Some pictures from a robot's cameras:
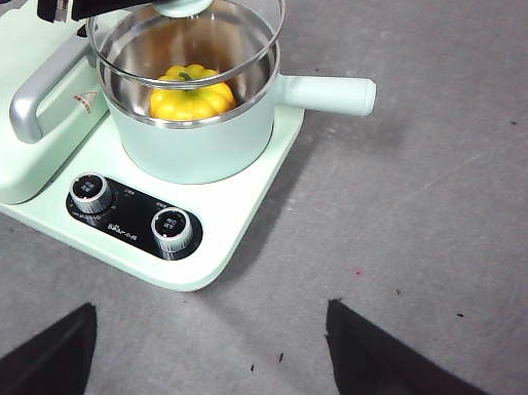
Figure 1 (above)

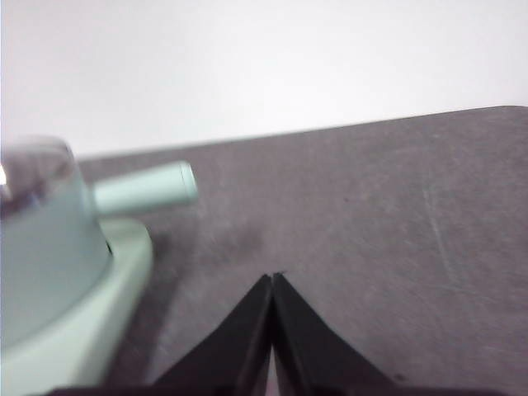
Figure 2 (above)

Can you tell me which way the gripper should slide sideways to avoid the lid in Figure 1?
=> Right.
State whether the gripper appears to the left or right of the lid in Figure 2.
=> Right.
